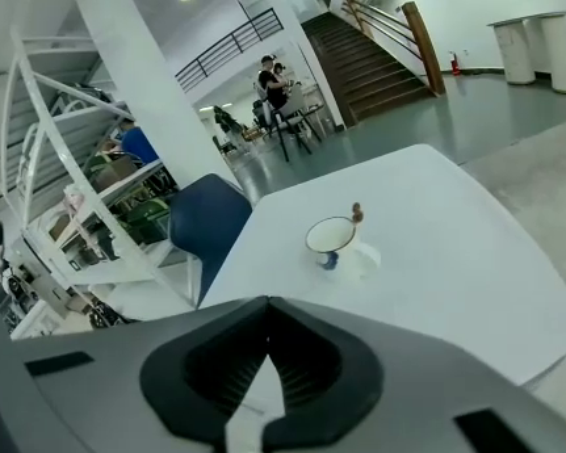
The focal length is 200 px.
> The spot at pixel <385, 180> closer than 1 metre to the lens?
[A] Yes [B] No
A
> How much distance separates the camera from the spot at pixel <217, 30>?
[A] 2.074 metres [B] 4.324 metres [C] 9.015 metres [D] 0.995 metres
B
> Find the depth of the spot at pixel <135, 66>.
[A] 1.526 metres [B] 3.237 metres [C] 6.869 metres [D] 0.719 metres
D
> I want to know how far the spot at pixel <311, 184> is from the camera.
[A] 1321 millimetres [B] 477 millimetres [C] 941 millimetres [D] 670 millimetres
D
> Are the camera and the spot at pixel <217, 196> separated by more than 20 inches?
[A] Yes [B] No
A
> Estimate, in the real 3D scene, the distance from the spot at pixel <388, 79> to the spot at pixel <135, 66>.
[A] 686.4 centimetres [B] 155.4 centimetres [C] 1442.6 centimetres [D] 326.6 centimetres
D
